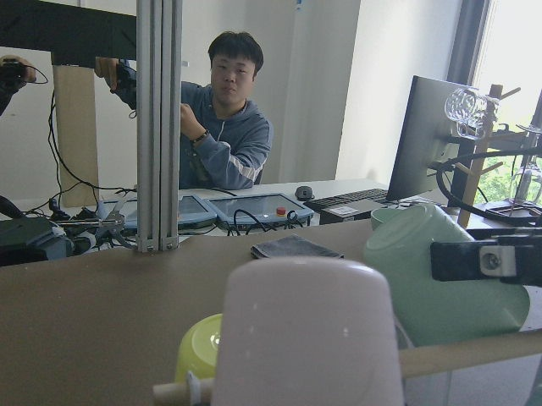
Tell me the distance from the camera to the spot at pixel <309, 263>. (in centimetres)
11.6
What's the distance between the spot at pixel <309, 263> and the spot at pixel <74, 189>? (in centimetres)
116.3
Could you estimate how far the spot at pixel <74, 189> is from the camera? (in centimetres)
112.5
